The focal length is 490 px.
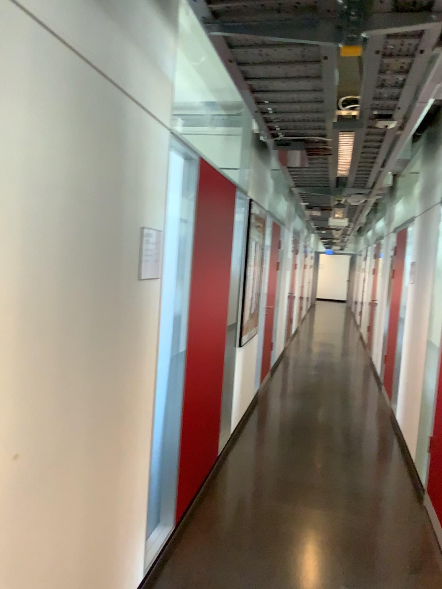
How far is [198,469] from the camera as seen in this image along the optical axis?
3160 millimetres

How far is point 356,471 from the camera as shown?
378 cm

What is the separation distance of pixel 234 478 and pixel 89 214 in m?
2.64

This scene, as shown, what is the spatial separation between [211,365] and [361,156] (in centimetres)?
171

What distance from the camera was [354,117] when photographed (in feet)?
7.73

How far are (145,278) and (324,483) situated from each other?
238cm

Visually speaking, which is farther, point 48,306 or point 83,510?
point 83,510

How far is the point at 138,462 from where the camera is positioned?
2.07 metres

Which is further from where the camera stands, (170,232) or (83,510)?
(170,232)

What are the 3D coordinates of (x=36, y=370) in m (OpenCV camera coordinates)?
(-0.49, 0.22, 1.31)

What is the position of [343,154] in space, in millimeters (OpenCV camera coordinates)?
(788, -859, 3145)

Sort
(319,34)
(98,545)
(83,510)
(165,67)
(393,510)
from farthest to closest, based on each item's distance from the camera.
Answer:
1. (393,510)
2. (165,67)
3. (98,545)
4. (83,510)
5. (319,34)

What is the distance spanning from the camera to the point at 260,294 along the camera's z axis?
486cm

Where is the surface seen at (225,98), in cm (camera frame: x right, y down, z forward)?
(5, -161, 418)

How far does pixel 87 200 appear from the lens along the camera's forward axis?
4.91 feet

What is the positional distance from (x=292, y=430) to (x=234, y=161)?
8.20 feet

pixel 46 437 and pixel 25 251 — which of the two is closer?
pixel 25 251

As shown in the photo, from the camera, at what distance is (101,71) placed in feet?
4.96

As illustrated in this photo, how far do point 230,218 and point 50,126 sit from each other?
225cm

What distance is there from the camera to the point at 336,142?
2893 mm

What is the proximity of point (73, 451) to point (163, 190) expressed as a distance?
117 cm

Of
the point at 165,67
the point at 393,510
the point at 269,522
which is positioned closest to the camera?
the point at 165,67

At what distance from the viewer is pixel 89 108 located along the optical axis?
1.47 meters
